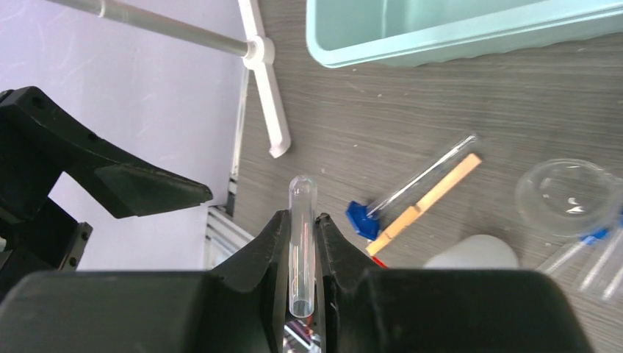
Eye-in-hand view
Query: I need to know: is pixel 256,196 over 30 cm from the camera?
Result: Yes.
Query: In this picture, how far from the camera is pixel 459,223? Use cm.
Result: Roughly 34 cm.
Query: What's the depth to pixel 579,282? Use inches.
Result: About 11 in.
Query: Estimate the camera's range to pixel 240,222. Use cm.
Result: Close to 64 cm.
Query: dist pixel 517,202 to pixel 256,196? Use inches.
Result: approx 17 in
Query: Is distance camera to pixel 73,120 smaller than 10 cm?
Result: No.
